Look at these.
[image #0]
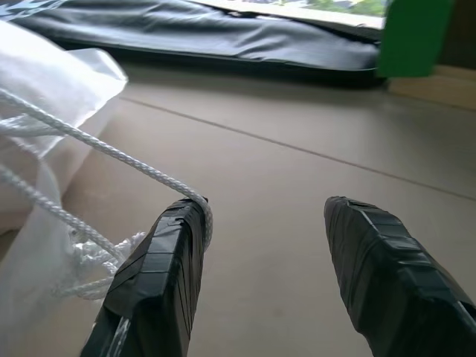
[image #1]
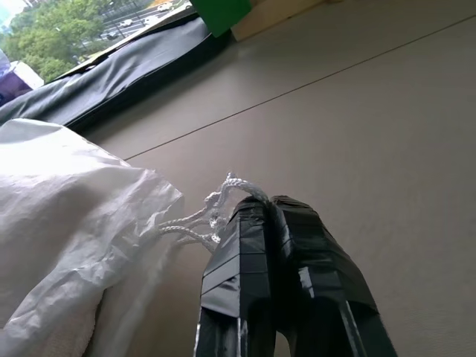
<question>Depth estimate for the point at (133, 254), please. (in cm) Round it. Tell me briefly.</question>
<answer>Roughly 11 cm.</answer>
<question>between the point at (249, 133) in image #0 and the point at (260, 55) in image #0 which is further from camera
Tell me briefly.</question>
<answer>Probably the point at (260, 55) in image #0.</answer>
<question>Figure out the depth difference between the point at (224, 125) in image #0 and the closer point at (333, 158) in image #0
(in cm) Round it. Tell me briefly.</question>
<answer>The gap is 4 cm.</answer>
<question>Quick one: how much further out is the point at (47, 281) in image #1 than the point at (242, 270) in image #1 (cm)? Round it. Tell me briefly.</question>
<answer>The point at (47, 281) in image #1 is farther by 5 cm.</answer>
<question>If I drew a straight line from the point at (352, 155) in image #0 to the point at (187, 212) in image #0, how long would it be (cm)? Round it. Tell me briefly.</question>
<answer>Around 20 cm.</answer>
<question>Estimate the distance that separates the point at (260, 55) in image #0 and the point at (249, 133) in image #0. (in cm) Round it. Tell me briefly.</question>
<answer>They're about 12 cm apart.</answer>
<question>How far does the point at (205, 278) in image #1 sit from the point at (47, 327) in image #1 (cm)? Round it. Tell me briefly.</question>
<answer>I get 8 cm.</answer>
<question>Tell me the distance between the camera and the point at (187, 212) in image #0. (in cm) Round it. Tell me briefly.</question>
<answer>About 8 cm from the camera.</answer>
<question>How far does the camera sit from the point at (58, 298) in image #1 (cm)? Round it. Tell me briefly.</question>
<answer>11 cm.</answer>
